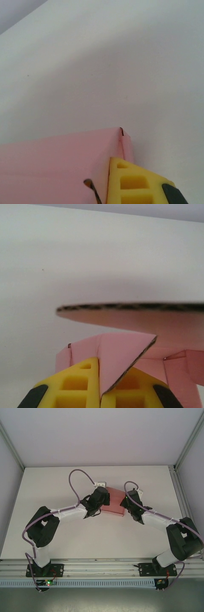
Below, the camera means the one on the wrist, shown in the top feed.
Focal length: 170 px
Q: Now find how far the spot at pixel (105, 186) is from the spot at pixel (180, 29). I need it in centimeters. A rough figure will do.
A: I get 20 centimeters.
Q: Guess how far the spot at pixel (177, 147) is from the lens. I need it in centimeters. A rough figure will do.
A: I'd estimate 16 centimeters.
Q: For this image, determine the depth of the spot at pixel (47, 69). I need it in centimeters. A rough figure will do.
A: About 28 centimeters from the camera.
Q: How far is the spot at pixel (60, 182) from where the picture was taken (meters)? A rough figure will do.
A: The depth is 0.07 meters.
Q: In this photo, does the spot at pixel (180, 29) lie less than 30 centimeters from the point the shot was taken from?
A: yes
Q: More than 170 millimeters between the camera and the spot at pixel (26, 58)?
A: yes
